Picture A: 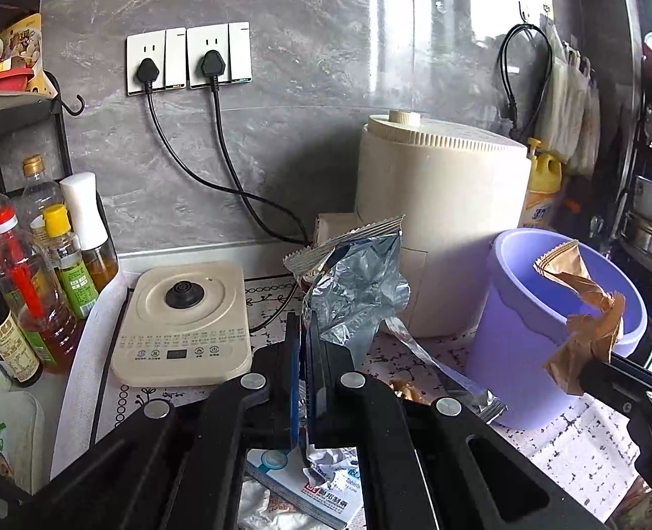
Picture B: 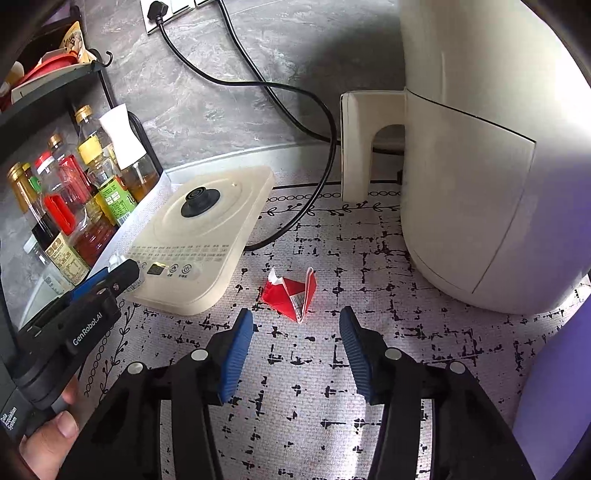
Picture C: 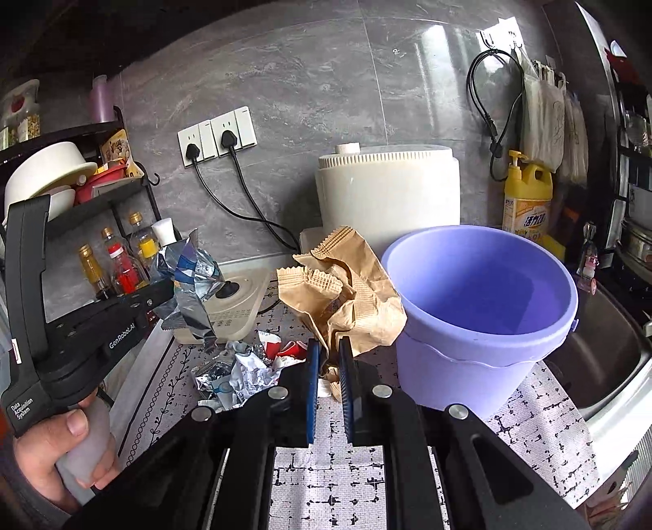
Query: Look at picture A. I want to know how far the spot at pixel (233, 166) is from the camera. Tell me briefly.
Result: 16.7 inches or so.
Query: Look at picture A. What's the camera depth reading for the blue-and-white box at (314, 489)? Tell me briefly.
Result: 7.8 inches or so.
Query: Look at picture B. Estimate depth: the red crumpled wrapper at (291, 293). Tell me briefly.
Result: That's 7.3 inches.
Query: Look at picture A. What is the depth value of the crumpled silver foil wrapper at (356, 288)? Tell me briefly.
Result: I'd say 5.4 inches.
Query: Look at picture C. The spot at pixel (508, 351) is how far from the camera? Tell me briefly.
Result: It's roughly 4.7 inches from the lens.
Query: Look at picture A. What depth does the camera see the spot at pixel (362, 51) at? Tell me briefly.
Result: Close to 15.0 inches.
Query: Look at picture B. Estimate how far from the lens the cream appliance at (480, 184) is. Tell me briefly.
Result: Roughly 3.2 inches from the viewpoint.
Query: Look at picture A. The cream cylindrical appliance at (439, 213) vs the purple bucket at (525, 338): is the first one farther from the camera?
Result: Yes
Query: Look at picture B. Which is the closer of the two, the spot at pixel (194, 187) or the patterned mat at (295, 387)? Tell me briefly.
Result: The patterned mat at (295, 387) is closer.
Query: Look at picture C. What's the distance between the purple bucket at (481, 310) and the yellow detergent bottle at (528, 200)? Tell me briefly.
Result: The distance is about 13.4 inches.
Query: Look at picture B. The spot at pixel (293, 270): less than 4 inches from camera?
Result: No
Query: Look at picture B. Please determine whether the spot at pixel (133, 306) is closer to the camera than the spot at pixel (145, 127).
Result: Yes
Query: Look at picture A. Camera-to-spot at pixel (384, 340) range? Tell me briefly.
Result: The camera is 15.5 inches from the spot at pixel (384, 340).
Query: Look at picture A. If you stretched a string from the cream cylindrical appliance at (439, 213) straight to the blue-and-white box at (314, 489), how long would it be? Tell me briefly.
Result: Around 10.8 inches.
